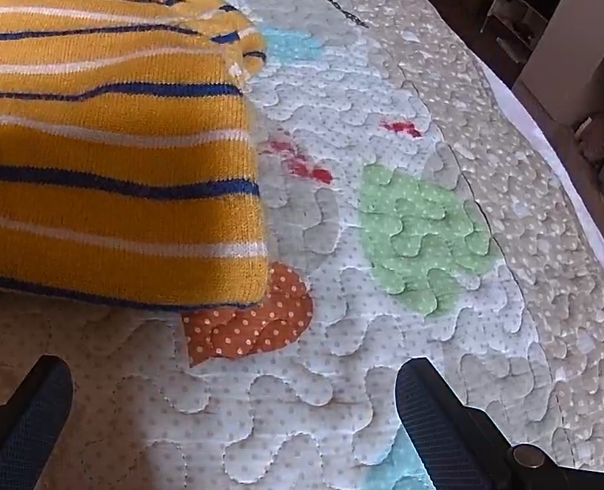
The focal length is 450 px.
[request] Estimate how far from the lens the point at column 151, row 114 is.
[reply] About 15.4 centimeters
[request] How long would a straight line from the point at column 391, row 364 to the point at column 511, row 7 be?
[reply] About 233.9 centimeters
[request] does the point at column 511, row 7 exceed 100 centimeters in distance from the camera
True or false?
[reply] True
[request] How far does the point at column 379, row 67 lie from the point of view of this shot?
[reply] About 31.4 centimeters
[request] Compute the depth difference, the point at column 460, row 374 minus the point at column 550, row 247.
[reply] About -7.6 centimeters
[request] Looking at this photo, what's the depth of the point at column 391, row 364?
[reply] About 17.8 centimeters
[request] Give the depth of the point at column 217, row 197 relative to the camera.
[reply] About 14.7 centimeters
